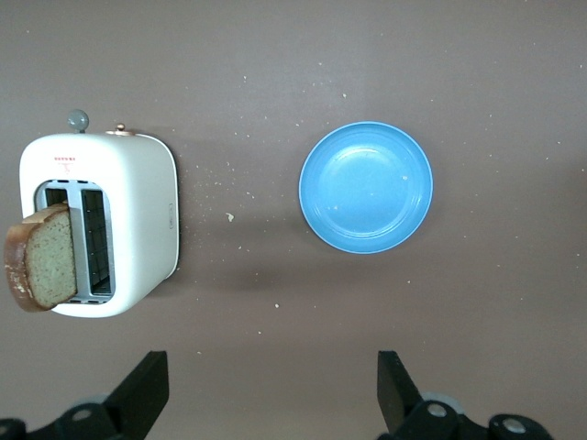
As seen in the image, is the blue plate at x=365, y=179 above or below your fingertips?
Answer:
Above.
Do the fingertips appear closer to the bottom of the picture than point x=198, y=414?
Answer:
No.
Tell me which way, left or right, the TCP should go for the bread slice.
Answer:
Left.
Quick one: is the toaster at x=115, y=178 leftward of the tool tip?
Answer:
Yes.
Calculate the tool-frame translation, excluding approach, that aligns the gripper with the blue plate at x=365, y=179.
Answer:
Right 11.5 centimeters, up 9.6 centimeters.
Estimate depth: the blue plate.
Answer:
54.4 centimeters.
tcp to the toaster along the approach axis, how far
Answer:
24.0 centimeters.
